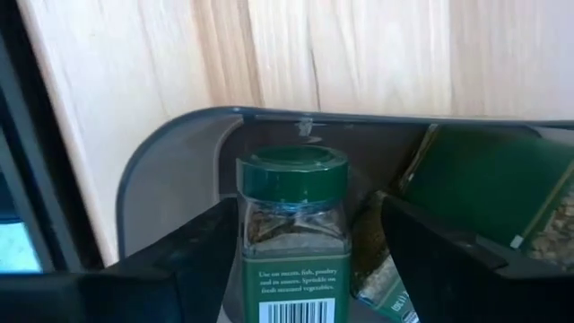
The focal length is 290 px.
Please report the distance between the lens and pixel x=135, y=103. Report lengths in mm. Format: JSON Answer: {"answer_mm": 126}
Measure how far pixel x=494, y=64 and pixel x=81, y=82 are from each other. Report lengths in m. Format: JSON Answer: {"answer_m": 0.186}
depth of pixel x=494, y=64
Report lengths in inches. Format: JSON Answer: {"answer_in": 5.4}
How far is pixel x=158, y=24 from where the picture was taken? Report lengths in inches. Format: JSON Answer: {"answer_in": 4.7}
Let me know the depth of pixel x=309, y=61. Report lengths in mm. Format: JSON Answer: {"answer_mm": 129}
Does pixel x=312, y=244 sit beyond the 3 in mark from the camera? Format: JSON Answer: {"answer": true}
